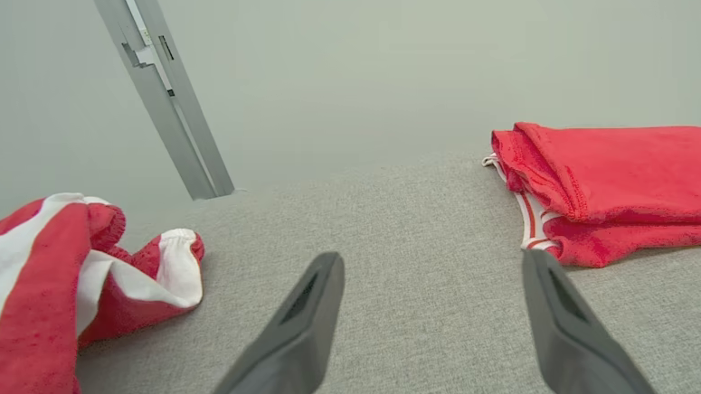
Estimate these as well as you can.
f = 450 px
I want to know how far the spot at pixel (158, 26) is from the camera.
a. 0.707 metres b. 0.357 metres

a. 0.707 metres

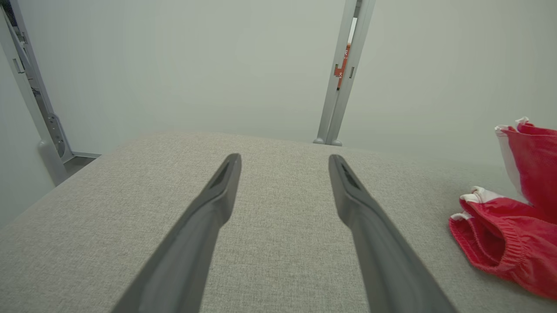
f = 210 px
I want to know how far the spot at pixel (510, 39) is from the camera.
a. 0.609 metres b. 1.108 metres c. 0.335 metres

a. 0.609 metres

